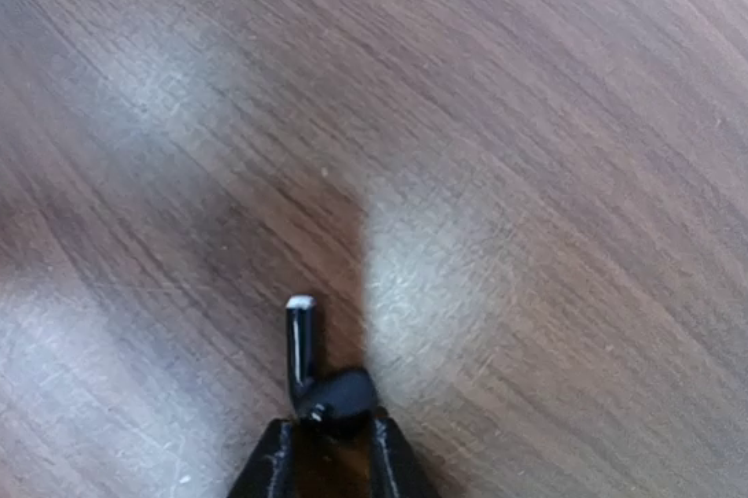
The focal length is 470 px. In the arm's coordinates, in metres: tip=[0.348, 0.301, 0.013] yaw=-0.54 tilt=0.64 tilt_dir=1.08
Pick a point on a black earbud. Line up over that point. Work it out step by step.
Black earbud: pixel (336, 404)
Where the gripper would land: (331, 439)
Error right in the image ≈ 0.002 m
Error up in the image ≈ 0.009 m
Image right, in the arm's axes = (cos(yaw), sin(yaw)) = (cos(-0.54), sin(-0.54)) = (0.858, -0.514)
Image up, in the arm's axes = (-sin(yaw), cos(yaw)) = (0.514, 0.858)
Move = error right · image right + error up · image up = 0.002 · (0.858, -0.514) + 0.009 · (0.514, 0.858) = (0.006, 0.007) m
New position = tip + move = (0.348, 0.301) + (0.006, 0.007) = (0.354, 0.308) m
Distance to move = √(0.006² + 0.007²) = 0.009 m
Lined up before moving (within 0.02 m)? 0.009 < 0.02, so yes
